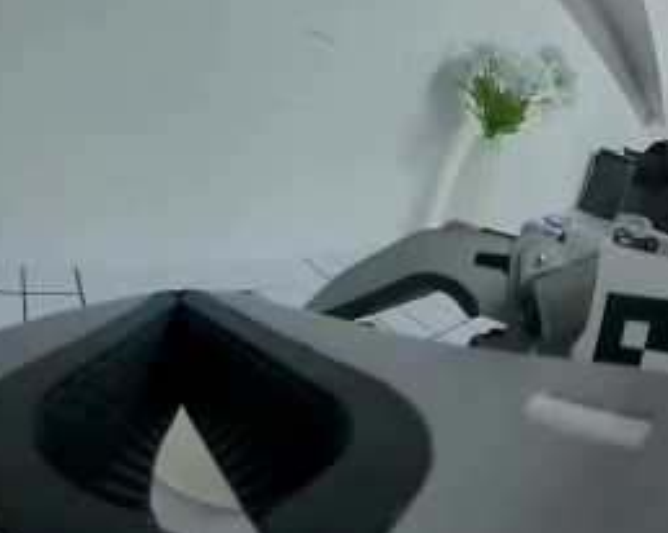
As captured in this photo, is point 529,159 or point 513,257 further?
point 529,159

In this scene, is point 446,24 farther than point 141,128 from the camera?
Yes

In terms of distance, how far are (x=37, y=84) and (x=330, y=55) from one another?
1.041 ft

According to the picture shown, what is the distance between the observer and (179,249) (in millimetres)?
409

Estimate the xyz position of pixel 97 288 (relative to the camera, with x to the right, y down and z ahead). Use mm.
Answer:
(-210, 34, 329)

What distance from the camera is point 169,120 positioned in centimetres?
31.8

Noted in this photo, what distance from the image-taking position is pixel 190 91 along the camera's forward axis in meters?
0.316

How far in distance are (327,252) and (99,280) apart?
32.8 centimetres

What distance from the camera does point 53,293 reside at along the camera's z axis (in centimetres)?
29.3

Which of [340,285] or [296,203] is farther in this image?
[296,203]

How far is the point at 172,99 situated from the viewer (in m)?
0.308

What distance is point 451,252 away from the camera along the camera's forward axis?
205mm

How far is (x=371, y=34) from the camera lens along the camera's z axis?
1.434 ft

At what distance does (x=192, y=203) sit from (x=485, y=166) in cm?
48.5

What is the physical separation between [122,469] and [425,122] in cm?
61.4

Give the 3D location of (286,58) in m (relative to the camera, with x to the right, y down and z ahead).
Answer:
(-0.039, -0.212, 0.369)

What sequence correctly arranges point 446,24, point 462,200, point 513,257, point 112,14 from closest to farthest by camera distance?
point 513,257
point 112,14
point 446,24
point 462,200

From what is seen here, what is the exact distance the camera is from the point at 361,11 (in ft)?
1.336

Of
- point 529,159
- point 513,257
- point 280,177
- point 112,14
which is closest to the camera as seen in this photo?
point 513,257

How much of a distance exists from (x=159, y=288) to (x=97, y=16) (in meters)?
0.266

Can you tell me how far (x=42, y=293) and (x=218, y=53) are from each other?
0.907 feet

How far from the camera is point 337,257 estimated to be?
1.944ft

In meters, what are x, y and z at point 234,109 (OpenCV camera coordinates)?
(-0.093, -0.152, 0.360)
